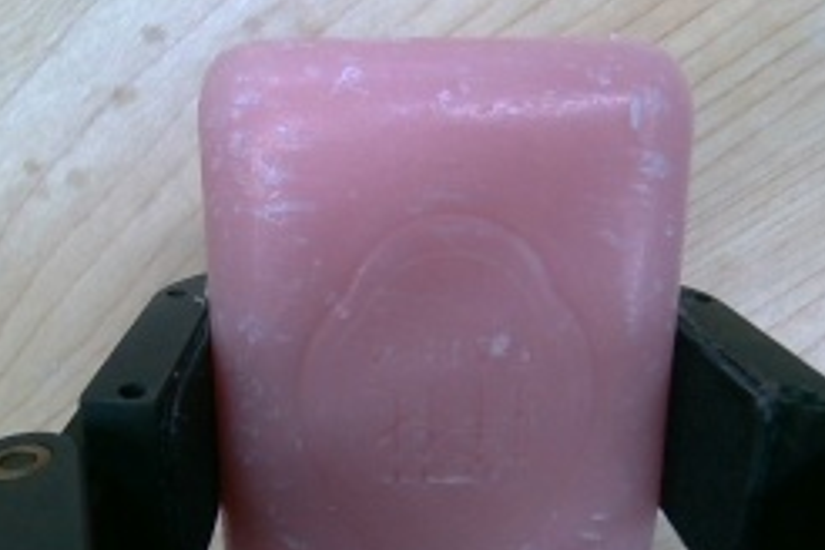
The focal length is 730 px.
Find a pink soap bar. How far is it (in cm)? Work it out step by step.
Pixel: (447, 176)
Endpoints: (216, 360), (669, 360)
Size in the image = 669 - 216 = 453 px
True size ~ 4.7 cm
Distance from the camera = focal length * true size / size in the image = 730 * 4.7 / 453 = 7.6 cm
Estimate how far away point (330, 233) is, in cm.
7.1
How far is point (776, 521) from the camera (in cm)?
6.9
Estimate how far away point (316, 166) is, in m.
0.070
